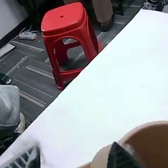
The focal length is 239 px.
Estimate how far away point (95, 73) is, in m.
0.548
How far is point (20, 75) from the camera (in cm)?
186.6
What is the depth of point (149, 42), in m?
0.543
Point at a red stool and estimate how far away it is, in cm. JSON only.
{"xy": [67, 28], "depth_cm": 127.0}
